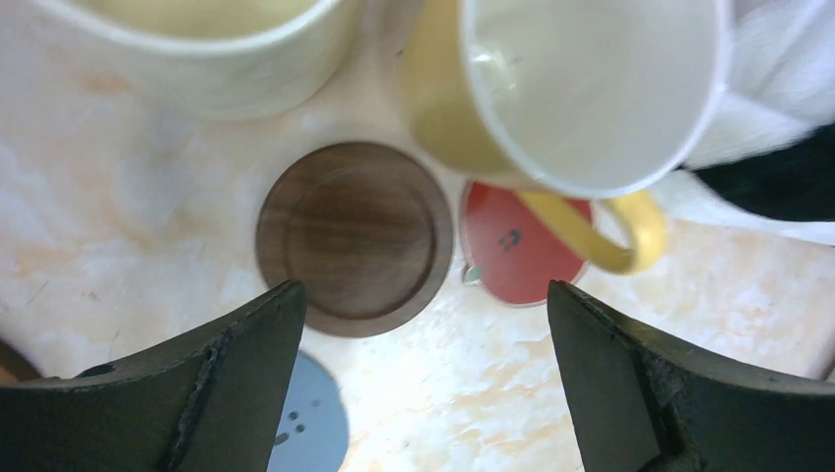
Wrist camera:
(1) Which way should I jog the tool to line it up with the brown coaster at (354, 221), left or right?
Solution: left
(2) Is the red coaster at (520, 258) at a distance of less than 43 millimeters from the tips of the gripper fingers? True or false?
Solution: False
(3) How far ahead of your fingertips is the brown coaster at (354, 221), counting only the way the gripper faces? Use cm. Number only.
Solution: 4.6
